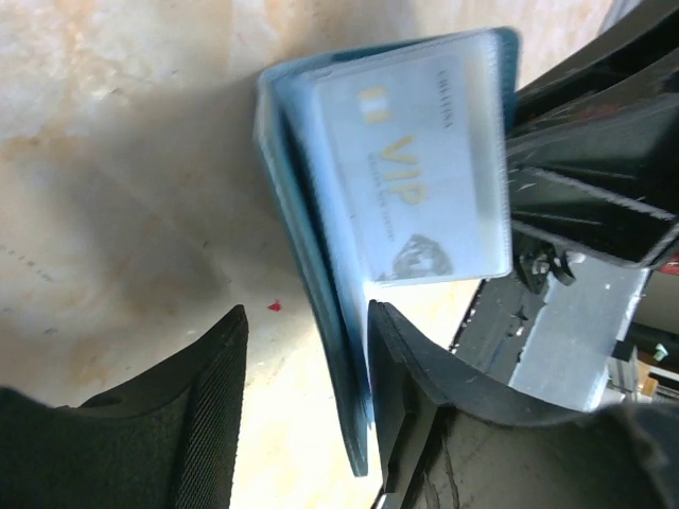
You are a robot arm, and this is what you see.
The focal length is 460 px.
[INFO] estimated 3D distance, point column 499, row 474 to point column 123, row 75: 11.9 cm
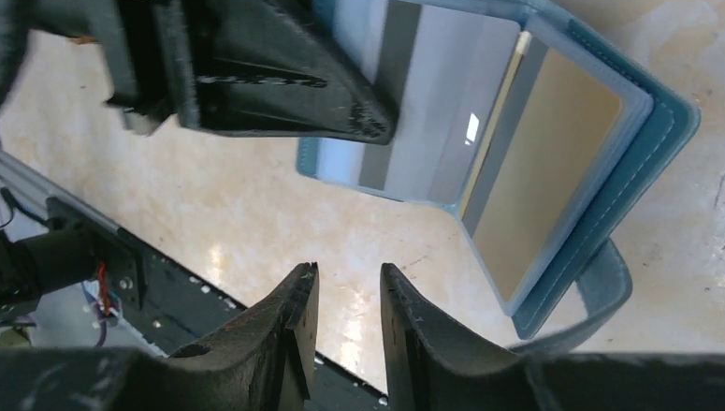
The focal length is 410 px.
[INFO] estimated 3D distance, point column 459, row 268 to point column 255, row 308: 14.0 cm
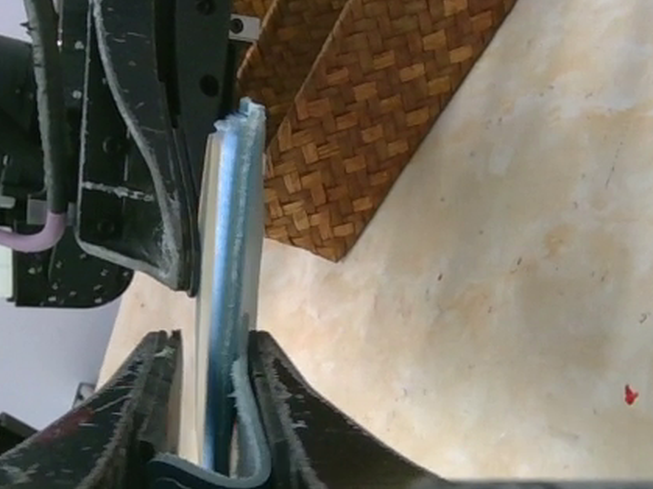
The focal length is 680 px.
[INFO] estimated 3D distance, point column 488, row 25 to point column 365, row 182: 9.9 cm
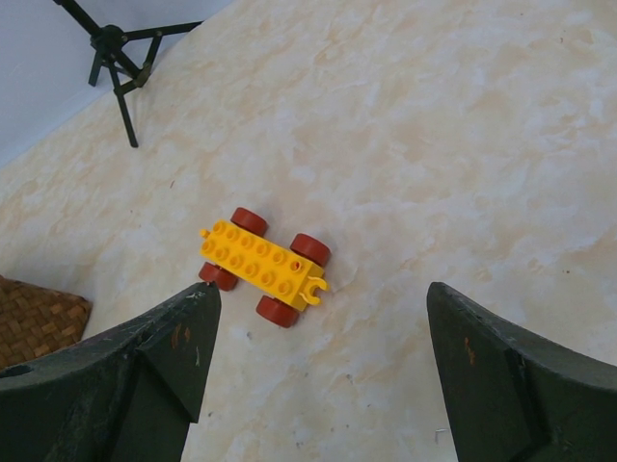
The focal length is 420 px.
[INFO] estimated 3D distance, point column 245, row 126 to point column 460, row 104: 19.9 cm
